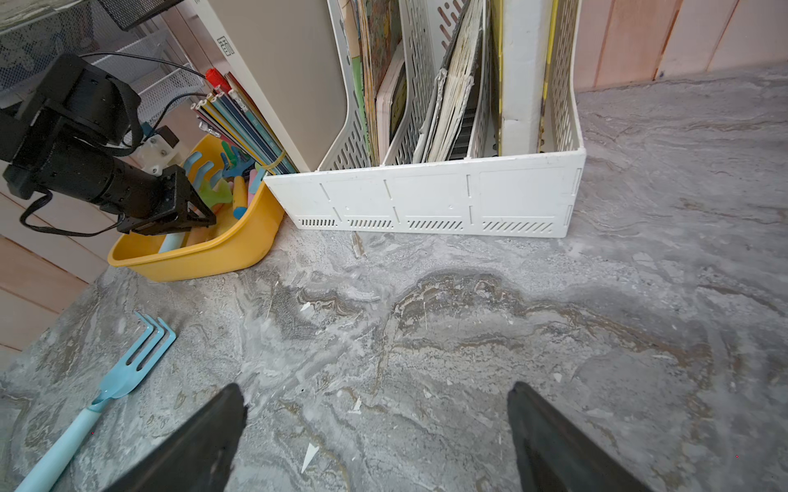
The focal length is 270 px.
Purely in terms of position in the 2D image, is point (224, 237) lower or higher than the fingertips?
Higher
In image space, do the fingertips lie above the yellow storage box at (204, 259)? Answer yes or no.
No
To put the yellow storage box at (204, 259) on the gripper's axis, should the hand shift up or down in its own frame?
Down
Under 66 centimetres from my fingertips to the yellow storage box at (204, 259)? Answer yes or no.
Yes
